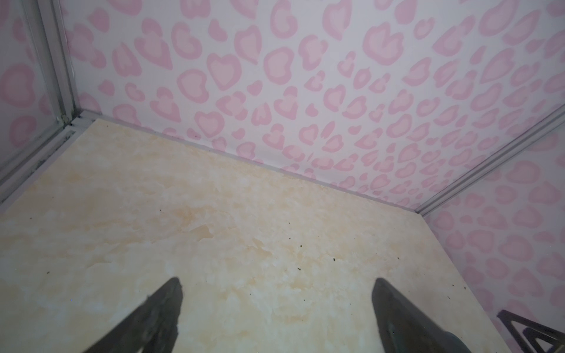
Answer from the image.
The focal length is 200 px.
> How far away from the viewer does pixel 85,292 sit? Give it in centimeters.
25.7cm
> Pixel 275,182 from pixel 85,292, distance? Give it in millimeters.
410mm
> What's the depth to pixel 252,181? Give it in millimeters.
519mm
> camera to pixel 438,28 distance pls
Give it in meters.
0.423m
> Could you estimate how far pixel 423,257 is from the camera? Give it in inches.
24.9in
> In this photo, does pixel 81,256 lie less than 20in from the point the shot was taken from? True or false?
true
